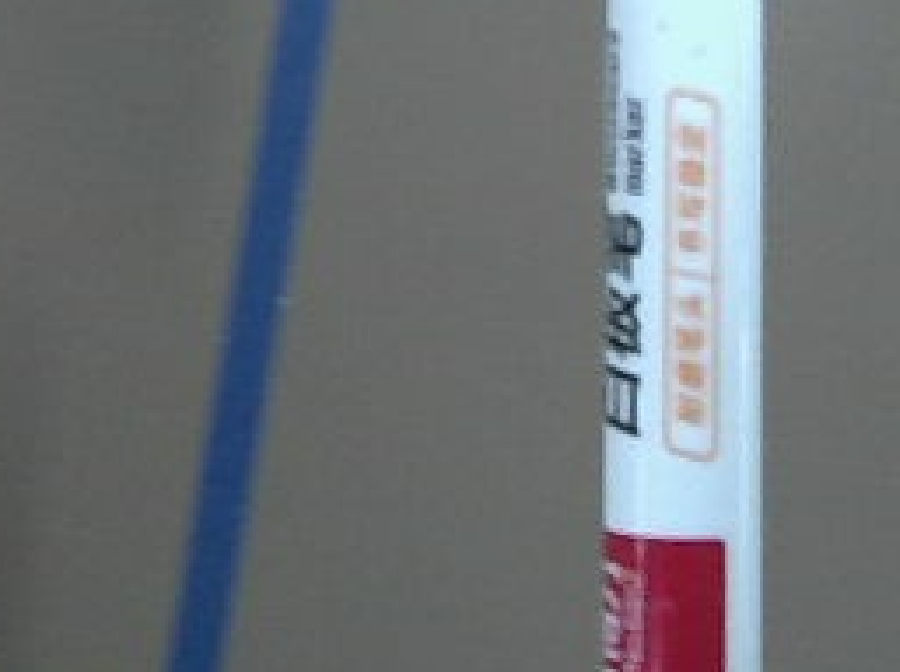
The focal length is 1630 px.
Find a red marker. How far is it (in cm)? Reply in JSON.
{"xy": [681, 579], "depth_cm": 13.7}
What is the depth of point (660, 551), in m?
0.137
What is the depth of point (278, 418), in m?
0.310
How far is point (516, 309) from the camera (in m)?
0.317
